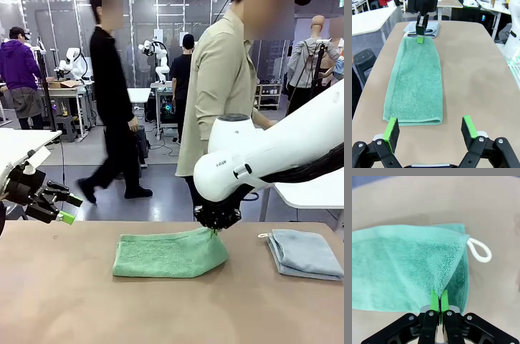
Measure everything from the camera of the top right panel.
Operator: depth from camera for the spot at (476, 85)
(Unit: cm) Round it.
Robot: about 44cm
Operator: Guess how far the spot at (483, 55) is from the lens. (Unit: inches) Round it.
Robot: about 22in
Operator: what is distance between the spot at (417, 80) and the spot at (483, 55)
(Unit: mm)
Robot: about 329mm
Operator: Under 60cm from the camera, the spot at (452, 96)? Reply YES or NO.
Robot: YES
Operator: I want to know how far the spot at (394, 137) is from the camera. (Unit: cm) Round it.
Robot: about 11cm
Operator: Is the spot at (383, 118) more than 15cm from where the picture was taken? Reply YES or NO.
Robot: YES
